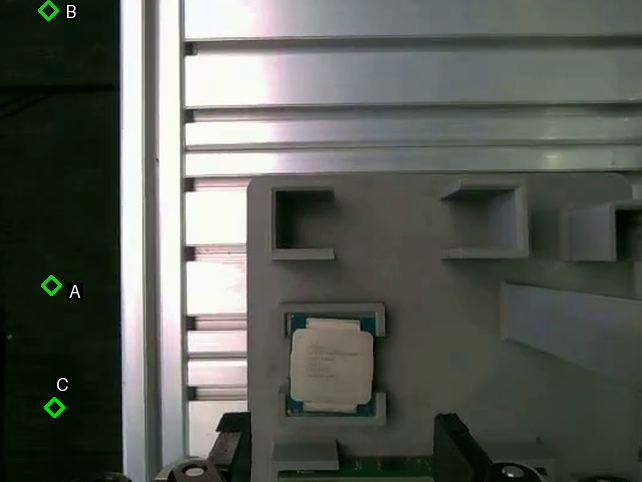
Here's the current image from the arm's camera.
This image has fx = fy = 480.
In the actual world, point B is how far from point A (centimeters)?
About 66.2 cm.
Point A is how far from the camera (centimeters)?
About 111.0 cm.
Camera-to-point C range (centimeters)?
About 109.8 cm.
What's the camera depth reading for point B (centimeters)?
About 113.1 cm.
